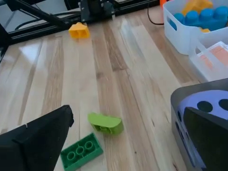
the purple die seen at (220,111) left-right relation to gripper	Right
